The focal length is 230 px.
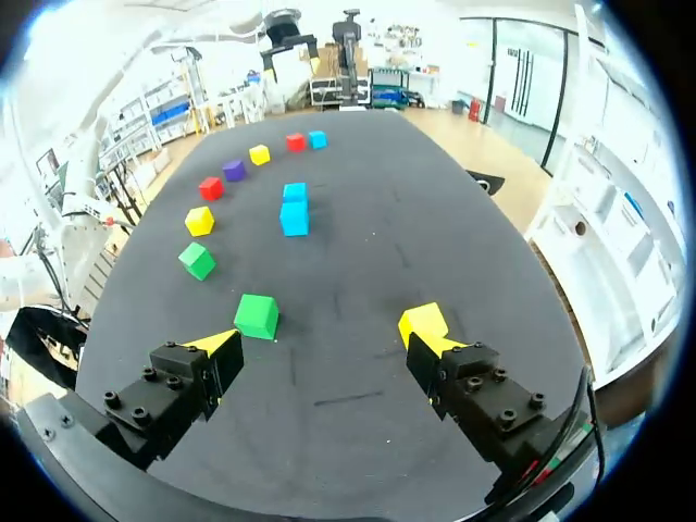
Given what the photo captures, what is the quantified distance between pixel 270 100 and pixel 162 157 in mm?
2167

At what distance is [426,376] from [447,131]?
3.52m

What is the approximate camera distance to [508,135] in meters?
2.72

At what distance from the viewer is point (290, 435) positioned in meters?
0.14

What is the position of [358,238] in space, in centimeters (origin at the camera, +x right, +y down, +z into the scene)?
(3.1, -1.7, 27.7)

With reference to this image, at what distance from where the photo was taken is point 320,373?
6.90 inches

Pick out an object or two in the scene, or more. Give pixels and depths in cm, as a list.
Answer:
- yellow cube (421, 320): 17.1 cm

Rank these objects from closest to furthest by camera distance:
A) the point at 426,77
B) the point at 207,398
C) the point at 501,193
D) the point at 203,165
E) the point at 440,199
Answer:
the point at 207,398 < the point at 440,199 < the point at 203,165 < the point at 501,193 < the point at 426,77

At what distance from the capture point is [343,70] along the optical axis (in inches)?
76.07

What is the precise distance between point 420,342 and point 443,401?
0.03m

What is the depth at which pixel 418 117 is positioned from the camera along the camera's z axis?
3032 mm

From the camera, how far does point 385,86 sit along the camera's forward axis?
129.75 inches

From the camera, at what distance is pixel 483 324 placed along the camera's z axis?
7.46 inches

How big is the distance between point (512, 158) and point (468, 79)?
8.142 ft

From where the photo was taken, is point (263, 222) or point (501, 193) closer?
point (263, 222)

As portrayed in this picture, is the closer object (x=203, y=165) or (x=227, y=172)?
(x=227, y=172)

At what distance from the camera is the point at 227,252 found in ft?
0.90

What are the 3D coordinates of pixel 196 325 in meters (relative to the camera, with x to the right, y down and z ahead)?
(-0.146, 0.078, 0.206)
